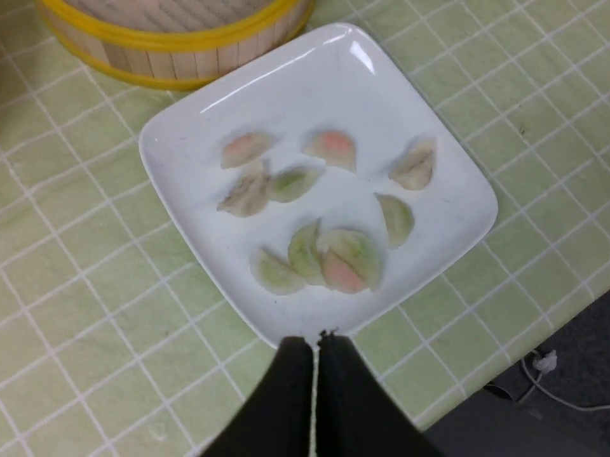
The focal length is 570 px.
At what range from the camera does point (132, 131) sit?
0.484m

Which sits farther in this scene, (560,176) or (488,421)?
(488,421)

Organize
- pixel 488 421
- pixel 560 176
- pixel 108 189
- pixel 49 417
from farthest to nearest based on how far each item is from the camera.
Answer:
pixel 488 421
pixel 560 176
pixel 108 189
pixel 49 417

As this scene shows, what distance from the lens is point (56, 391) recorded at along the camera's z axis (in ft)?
1.374

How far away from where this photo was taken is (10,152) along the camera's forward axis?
468 mm

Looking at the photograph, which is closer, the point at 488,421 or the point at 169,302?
the point at 169,302

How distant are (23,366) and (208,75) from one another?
0.270m

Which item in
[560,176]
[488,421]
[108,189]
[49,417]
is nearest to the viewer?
[49,417]

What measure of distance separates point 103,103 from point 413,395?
1.150ft

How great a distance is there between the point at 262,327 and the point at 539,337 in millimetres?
228

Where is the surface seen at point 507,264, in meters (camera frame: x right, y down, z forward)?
(0.171, 0.030, 0.486)

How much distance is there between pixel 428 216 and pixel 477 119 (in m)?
0.111

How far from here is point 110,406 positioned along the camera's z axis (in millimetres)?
420

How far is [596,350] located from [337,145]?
101.3 cm

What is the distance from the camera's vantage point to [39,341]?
0.428m

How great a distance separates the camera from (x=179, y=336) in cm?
43.8

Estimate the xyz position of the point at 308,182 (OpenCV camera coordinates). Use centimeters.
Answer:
(0.3, -3.9, 47.9)

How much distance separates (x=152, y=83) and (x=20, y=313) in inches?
8.40

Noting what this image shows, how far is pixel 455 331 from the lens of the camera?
46.4 cm

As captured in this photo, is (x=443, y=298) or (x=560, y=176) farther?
(x=560, y=176)

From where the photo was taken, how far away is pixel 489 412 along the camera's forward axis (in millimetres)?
832

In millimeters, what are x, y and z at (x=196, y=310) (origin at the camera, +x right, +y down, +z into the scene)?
(-85, 63, 444)

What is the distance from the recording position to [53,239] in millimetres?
451
